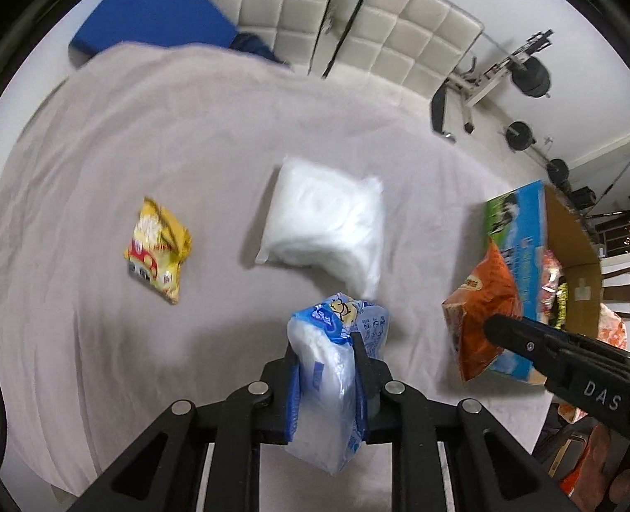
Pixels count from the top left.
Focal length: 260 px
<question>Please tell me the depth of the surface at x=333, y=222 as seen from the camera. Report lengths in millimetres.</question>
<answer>194 mm</answer>
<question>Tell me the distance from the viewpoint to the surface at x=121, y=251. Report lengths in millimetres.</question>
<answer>195 mm</answer>
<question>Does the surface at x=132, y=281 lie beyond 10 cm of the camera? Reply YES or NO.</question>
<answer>YES</answer>
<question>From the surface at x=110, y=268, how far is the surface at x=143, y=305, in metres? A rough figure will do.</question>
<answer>0.06 m</answer>
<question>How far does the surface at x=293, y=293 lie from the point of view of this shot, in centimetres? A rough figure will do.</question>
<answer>22 cm</answer>
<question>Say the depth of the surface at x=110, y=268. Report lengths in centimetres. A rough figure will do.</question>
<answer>19 cm</answer>
